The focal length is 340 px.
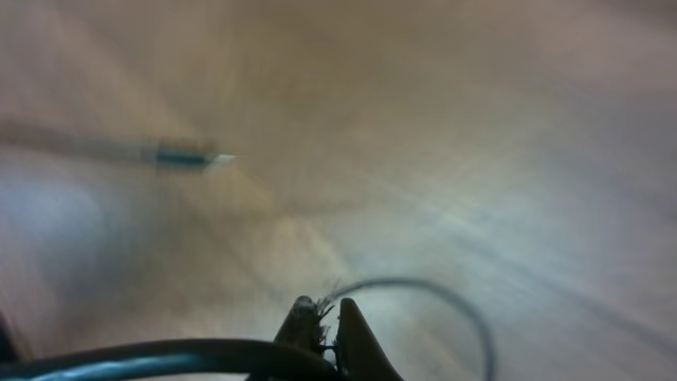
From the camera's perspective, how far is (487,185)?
0.328 meters

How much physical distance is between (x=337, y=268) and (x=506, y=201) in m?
0.174

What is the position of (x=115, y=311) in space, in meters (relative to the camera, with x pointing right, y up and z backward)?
(-0.267, -0.149, -0.413)

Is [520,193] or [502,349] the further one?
[520,193]

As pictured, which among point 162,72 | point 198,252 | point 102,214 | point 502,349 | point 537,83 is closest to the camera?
point 502,349

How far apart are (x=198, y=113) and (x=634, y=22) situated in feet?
1.589

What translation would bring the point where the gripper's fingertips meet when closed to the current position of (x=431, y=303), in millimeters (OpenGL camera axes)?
(89, -71, -223)

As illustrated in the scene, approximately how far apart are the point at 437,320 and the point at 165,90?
1.469 ft

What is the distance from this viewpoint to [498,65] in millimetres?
352

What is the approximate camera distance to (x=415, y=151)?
355mm

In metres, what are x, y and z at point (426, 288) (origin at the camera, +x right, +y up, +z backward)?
(0.086, -0.094, -0.321)

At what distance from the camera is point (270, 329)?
1.162 ft

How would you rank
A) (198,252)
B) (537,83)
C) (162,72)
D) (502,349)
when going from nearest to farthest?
1. (502,349)
2. (537,83)
3. (198,252)
4. (162,72)

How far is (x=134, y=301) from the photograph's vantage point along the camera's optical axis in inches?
16.10

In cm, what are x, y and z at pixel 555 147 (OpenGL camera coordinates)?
(20.6, 3.8, -31.9)

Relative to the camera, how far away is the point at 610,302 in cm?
28.0

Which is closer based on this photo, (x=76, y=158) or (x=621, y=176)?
(x=621, y=176)

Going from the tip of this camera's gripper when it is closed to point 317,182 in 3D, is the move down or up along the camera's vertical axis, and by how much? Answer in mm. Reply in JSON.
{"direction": "up", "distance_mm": 41}

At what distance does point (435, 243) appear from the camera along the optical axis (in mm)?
328

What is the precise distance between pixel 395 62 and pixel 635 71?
224 mm

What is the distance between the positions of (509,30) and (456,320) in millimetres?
298

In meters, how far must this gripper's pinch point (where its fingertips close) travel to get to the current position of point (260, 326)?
0.295

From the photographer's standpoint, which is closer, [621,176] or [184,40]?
[621,176]

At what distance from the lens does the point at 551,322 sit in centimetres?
28.8

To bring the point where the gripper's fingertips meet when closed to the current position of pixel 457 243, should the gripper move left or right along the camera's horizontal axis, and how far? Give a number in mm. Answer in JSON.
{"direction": "right", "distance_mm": 115}

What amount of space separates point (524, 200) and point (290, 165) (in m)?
0.241

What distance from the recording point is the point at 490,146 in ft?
1.100
